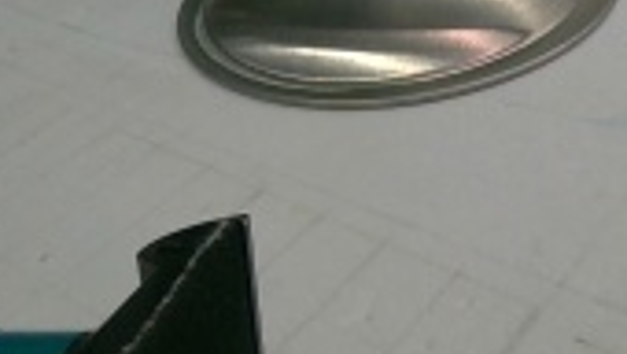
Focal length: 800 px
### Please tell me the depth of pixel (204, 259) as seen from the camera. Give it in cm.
approximately 9.1 cm

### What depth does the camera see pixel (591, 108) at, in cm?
approximately 20.2 cm

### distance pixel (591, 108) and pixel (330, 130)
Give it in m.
approximately 0.070 m

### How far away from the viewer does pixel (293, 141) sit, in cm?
approximately 21.8 cm

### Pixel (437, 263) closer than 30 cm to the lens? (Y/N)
Y

